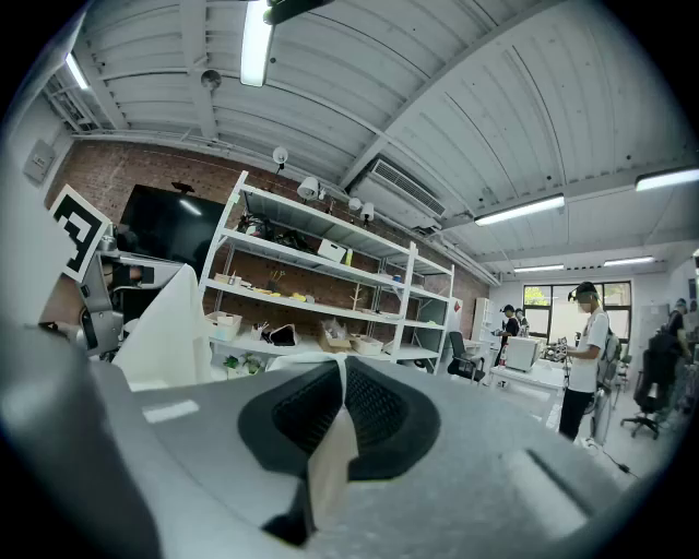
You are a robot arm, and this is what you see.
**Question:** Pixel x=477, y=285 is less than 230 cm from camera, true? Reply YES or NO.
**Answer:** NO

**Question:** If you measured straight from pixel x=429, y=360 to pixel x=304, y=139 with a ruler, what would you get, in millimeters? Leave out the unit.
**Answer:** 3473

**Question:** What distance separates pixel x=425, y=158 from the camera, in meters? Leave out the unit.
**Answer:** 1.551

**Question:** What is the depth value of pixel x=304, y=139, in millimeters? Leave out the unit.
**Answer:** 1612

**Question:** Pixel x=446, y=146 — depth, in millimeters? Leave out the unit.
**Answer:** 1305

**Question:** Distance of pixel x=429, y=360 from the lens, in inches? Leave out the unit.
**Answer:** 85.5

